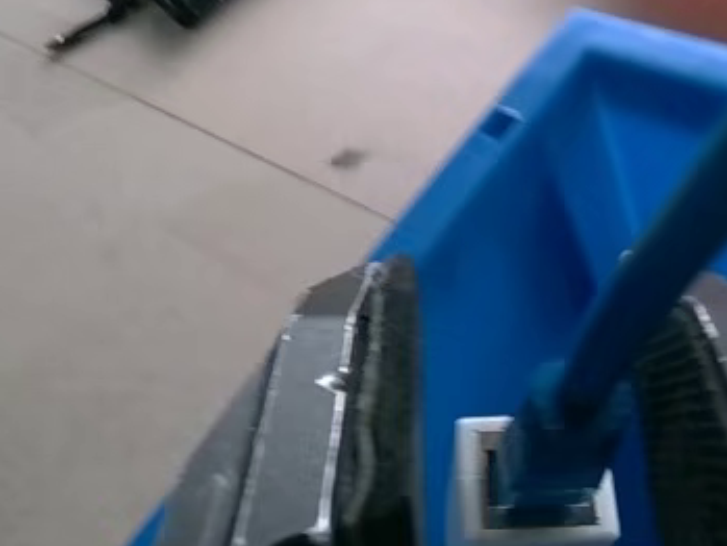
For the tiny white boxy coupler @ <530, 536> versus the point at <196, 296>, closer to the camera is the tiny white boxy coupler @ <530, 536>.
Seen from the camera, the point at <696, 382> lies at a depth of 7 cm.
The point at <173, 226> lies at roughly 33 cm from the camera.
Out of the point at <498, 190> and the point at <715, 151>, closest to the camera is the point at <715, 151>.
The point at <223, 261> has a depth from the camera of 31 cm.
